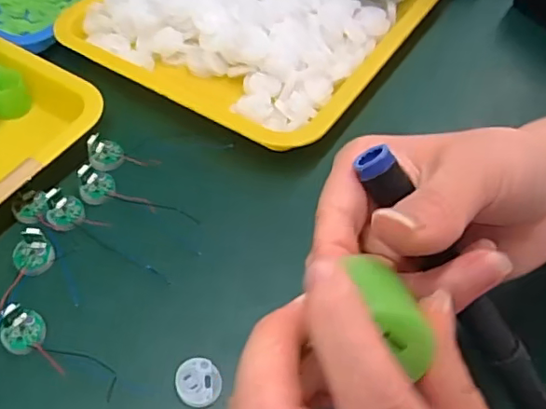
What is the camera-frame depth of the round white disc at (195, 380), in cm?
31.7
